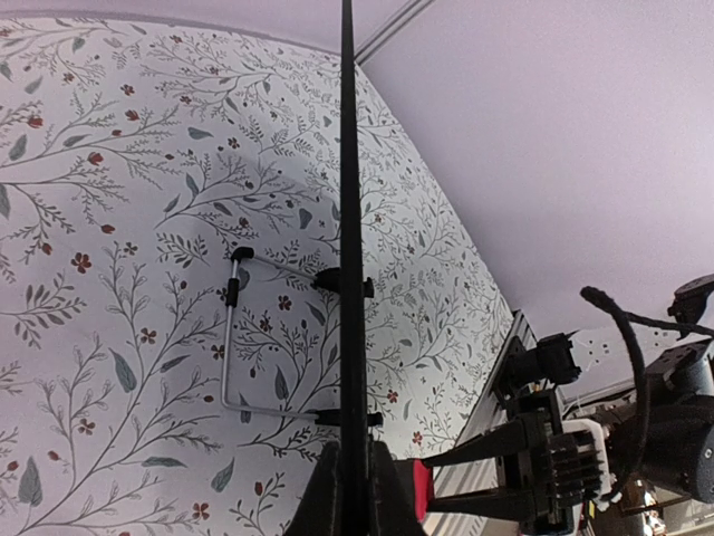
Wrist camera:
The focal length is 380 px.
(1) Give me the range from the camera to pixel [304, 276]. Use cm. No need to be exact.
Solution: Around 41 centimetres.
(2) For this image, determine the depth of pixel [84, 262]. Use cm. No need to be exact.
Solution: Roughly 25 centimetres.
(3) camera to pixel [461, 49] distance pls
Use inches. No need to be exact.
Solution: It's roughly 29 inches from the lens.
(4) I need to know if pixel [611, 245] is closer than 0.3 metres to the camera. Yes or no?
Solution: No.
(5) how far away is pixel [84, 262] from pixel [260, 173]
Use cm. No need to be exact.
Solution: About 24 centimetres.
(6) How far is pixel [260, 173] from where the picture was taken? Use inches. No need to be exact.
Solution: I'd say 17 inches.
